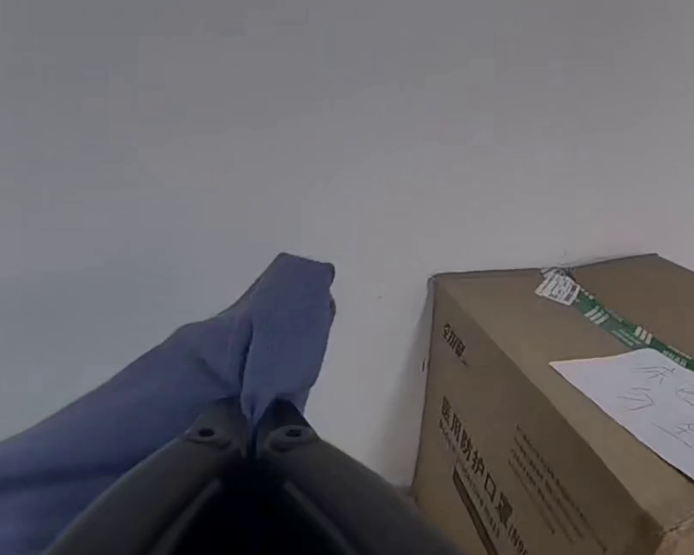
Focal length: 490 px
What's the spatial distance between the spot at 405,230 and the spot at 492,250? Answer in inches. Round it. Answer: 7
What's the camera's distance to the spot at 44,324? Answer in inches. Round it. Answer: 30
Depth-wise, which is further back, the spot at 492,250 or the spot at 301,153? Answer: spot at 492,250
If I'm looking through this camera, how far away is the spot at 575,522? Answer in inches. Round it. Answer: 18
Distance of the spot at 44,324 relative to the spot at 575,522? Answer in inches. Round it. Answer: 34
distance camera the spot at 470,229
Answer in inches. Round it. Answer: 34
